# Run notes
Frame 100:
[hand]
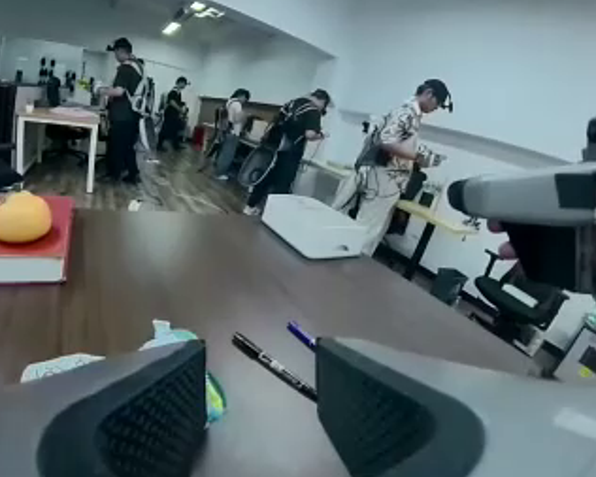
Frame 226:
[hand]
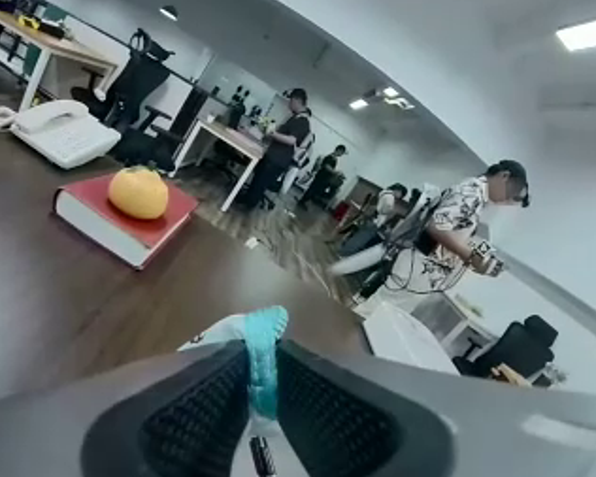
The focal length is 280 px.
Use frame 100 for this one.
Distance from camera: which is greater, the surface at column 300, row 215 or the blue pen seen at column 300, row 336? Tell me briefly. My answer is the surface at column 300, row 215.
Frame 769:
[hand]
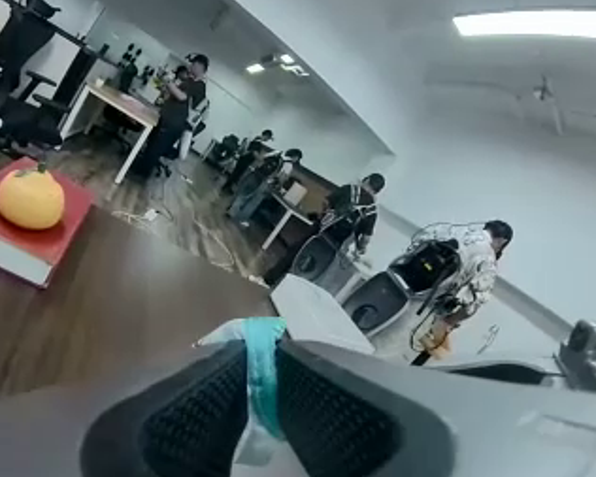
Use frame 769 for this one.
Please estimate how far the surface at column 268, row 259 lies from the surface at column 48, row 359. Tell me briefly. I'd say 3612 millimetres.
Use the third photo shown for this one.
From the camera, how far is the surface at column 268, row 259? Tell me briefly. Around 3841 millimetres.
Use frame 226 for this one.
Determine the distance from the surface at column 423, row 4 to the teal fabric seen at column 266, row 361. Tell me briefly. Close to 3457 millimetres.
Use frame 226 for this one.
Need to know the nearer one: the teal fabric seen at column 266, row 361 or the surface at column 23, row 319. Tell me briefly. It's the teal fabric seen at column 266, row 361.
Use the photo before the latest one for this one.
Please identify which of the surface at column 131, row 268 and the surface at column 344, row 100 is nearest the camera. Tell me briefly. The surface at column 131, row 268 is nearer the lens.
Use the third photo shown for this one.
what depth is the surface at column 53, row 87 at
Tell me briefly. Approximately 1599 millimetres.
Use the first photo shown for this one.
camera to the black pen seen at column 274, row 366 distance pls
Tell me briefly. The black pen seen at column 274, row 366 sits about 359 millimetres away.
